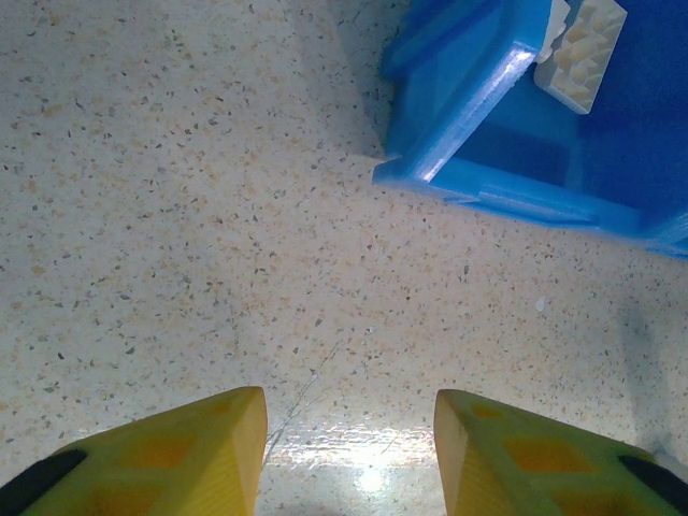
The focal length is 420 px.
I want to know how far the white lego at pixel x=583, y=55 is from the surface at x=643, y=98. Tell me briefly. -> approx 40 millimeters
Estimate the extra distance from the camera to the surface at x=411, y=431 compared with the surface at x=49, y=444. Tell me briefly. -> Roughly 63 millimeters.
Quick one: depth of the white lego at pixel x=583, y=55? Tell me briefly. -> Around 232 millimeters.
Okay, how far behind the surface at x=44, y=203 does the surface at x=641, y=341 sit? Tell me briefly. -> 127 millimeters farther.
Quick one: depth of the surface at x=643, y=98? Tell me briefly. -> Close to 228 millimeters.
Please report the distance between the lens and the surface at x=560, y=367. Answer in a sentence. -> I'd estimate 283 millimeters.
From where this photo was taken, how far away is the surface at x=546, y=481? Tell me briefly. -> Maybe 57 millimeters.
